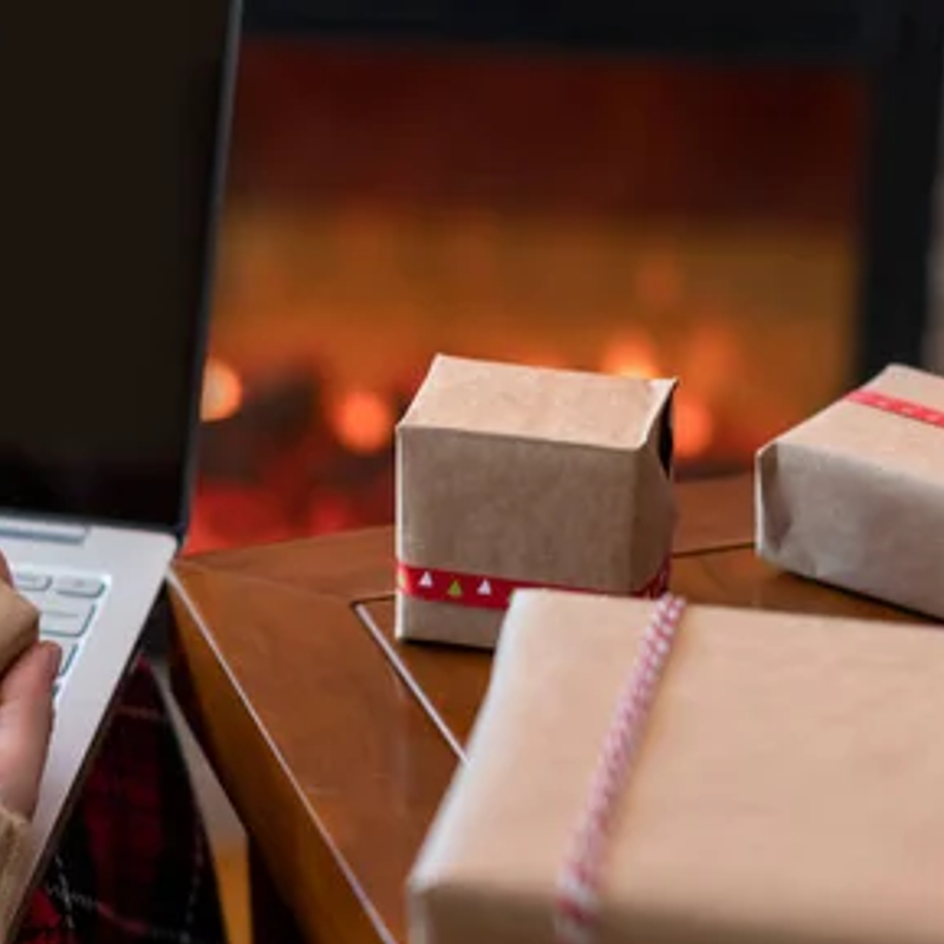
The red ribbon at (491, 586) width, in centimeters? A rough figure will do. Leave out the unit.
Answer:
1
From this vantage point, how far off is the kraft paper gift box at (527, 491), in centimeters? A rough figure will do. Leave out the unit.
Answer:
100
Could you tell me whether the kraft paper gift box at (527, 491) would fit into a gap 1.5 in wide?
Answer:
nope
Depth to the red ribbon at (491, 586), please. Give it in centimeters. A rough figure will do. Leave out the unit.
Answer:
102
